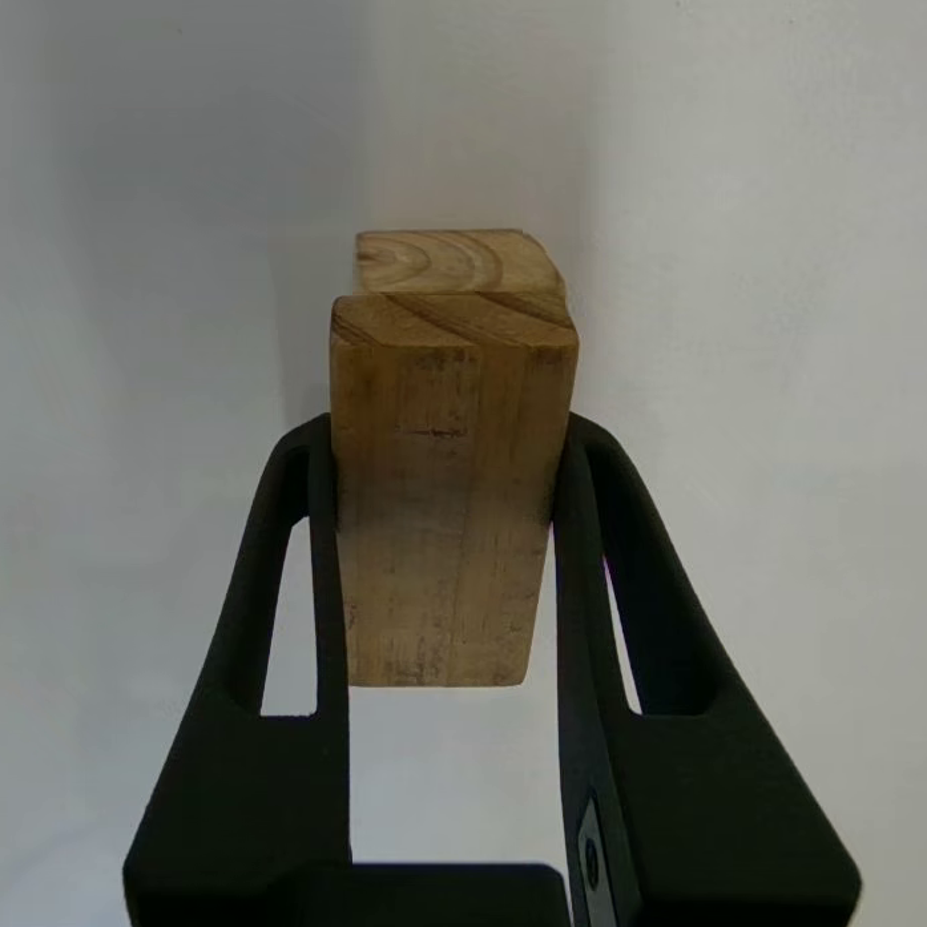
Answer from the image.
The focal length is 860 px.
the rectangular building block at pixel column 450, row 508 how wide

Approximately 0.031 meters.

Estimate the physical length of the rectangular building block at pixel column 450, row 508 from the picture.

Approximately 0.073 meters.

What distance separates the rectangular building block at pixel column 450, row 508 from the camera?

Approximately 0.124 meters.

